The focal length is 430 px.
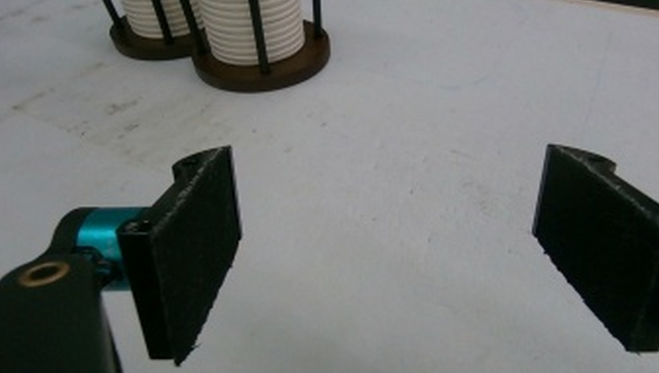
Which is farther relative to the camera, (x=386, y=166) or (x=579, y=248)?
(x=386, y=166)

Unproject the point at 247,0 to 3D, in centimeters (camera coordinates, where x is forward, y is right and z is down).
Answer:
(28.0, -5.3, -12.0)

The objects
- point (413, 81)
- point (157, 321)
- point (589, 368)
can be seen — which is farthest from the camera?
point (413, 81)

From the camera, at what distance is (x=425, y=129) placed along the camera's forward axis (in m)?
0.264

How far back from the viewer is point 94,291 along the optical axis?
6.5cm

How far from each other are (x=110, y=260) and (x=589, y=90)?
31.2 centimetres

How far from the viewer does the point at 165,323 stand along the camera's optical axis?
0.075 m

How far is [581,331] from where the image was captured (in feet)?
0.532

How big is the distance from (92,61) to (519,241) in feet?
1.160

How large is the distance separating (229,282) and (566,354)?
0.142 m

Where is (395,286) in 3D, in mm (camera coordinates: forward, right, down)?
(184, 29, 44)

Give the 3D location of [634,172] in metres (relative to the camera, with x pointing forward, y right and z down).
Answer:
(0.224, 0.168, -0.008)

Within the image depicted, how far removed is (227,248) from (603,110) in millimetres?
268

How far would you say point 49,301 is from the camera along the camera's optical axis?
0.206ft

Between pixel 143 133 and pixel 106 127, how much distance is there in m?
0.029

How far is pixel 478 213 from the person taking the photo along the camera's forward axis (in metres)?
0.211

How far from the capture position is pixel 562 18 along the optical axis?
1.215 ft

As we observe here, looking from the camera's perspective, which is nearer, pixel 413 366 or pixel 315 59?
pixel 413 366

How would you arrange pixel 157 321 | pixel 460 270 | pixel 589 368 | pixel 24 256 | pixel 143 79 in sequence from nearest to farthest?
pixel 157 321 → pixel 589 368 → pixel 460 270 → pixel 24 256 → pixel 143 79

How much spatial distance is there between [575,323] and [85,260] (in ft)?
0.569

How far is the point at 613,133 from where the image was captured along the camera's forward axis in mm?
250

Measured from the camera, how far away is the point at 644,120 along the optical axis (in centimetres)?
25.7

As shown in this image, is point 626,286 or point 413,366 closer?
point 626,286
